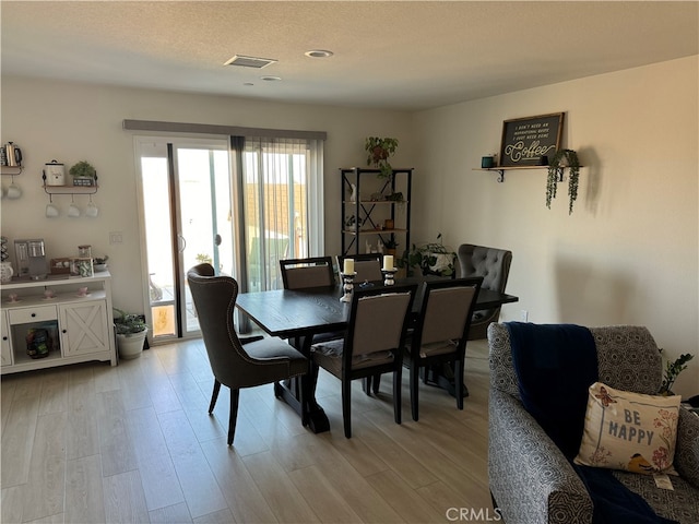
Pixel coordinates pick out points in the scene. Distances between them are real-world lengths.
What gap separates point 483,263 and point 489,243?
80cm

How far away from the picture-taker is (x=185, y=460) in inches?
107

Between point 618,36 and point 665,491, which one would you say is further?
point 618,36

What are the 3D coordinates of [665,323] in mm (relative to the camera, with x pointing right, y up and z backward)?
(2285, -446, -3436)

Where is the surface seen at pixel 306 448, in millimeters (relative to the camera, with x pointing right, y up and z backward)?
(-259, -1120, -2859)

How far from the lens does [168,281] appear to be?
477cm

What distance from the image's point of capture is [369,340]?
293 cm

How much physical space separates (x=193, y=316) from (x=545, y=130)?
385 cm

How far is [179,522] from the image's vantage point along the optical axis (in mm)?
2219

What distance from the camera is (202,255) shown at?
192 inches

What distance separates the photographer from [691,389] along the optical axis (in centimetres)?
335

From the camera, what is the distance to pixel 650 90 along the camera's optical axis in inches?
134

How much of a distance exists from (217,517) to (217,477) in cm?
32

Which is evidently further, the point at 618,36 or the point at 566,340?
the point at 618,36

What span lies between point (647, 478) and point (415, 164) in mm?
4448

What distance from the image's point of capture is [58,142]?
409 centimetres

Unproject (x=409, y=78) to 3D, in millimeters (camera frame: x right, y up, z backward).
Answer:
(473, 1464, -3781)

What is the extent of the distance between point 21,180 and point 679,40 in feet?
16.1

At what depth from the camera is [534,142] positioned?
4.27 meters

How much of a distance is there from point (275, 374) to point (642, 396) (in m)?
1.92

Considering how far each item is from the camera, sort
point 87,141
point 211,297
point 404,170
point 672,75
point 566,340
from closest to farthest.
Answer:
point 566,340 → point 211,297 → point 672,75 → point 87,141 → point 404,170

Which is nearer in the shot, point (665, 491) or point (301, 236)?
point (665, 491)

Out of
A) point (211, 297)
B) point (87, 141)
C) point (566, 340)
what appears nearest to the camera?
point (566, 340)
